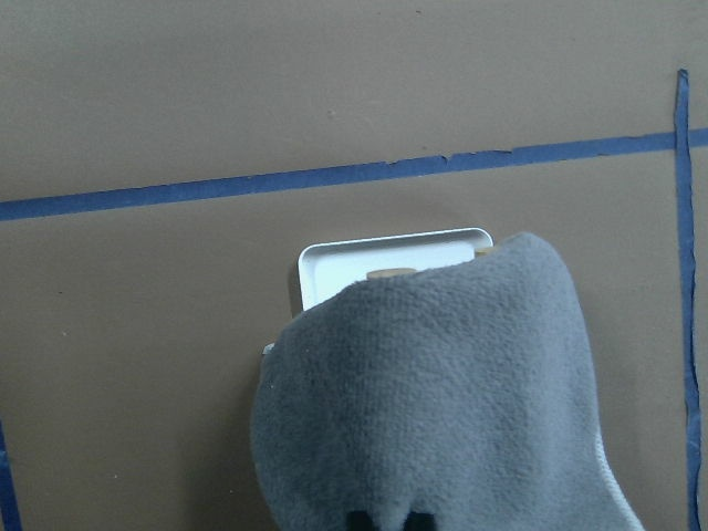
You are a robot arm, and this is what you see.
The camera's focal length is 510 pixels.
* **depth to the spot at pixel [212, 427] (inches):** 11.5
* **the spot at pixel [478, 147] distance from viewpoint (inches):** 11.2
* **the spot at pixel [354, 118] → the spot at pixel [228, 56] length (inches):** 2.9
